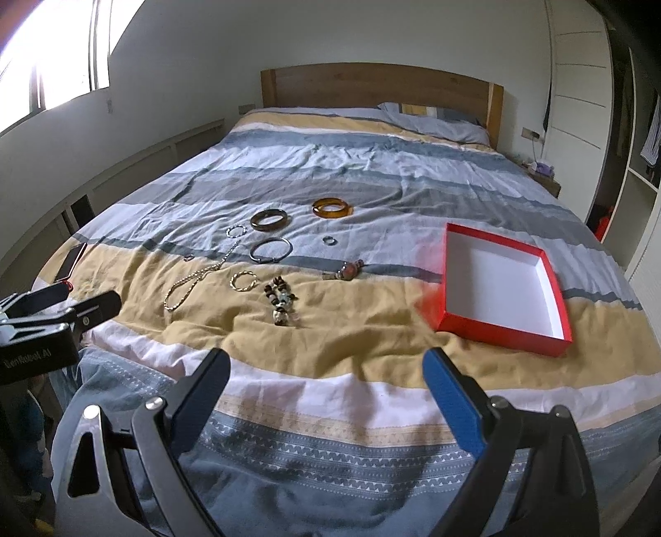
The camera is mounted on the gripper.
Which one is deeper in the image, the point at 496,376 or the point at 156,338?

point at 156,338

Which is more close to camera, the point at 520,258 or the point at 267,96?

point at 520,258

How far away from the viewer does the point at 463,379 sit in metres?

0.084

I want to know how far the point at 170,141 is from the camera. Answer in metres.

1.364

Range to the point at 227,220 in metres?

0.495

